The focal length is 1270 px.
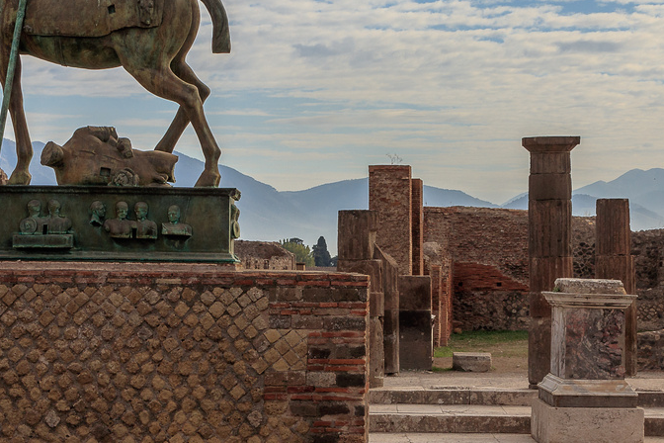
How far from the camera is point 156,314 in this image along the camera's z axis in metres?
6.33

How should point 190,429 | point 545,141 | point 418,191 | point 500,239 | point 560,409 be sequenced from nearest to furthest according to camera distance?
point 190,429, point 560,409, point 545,141, point 418,191, point 500,239

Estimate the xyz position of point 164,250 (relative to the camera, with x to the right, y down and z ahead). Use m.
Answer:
(-0.88, 0.15, 6.75)

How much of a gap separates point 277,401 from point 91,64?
8.06 ft

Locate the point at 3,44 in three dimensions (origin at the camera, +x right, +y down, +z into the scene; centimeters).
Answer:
(-192, -104, 740)

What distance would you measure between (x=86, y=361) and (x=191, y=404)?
0.56 metres

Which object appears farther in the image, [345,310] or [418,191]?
[418,191]

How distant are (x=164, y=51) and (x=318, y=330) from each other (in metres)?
1.99

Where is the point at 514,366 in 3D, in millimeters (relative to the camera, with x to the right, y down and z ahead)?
(2995, 2363, 20982)

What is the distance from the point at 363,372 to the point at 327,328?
27 cm

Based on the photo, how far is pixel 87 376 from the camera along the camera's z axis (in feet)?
20.8

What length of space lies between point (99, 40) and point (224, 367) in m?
2.24

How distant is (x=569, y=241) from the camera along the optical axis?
16.9 meters

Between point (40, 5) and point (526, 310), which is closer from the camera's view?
point (40, 5)

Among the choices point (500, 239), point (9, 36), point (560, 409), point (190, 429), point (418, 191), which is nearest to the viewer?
point (190, 429)

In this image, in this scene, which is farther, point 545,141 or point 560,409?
point 545,141

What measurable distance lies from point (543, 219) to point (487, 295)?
49.4 ft

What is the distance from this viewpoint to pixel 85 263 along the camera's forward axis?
261 inches

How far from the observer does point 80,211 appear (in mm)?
6791

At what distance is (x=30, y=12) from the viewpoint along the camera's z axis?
738 cm

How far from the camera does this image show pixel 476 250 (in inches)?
1419

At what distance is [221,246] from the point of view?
6.77m

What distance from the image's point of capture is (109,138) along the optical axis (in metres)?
7.06
